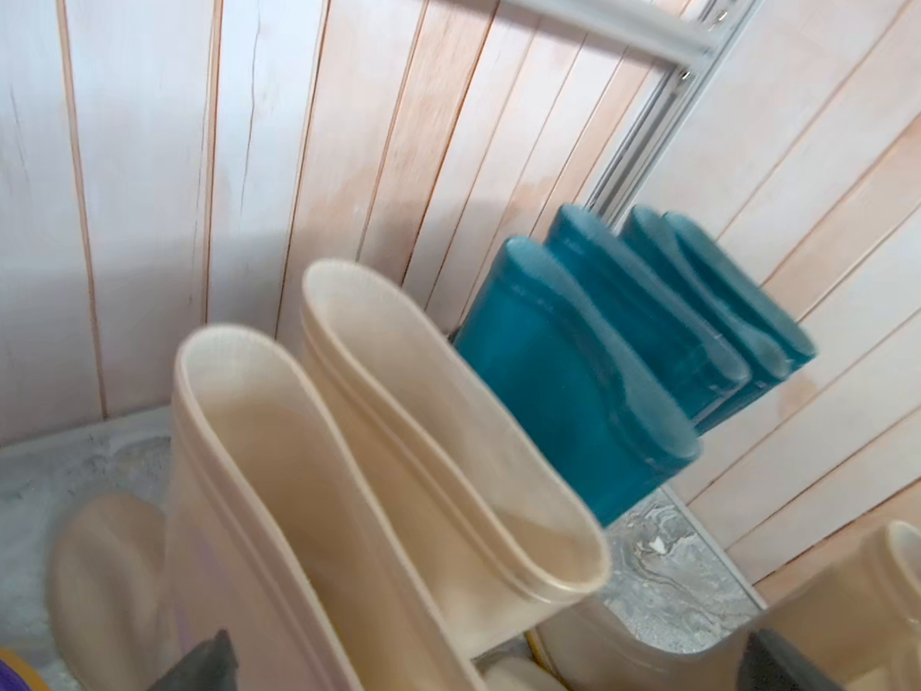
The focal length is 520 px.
Prompt: Does the hand's line of travel pass the dark teal rain boot located at [581, 393] at a distance of 4 cm or less?
Response: no

Prompt: What is the fingertip distance to the glossy dark-teal rubber boot located at [648, 235]?
Response: ~35.3 cm

Prompt: how far till the fingertips are even with the beige boot located at [498, 531]
Response: ~7.4 cm

Prompt: What distance along the pointing axis separates the jaws from the dark teal rain boot located at [581, 393]?
Response: ~18.3 cm

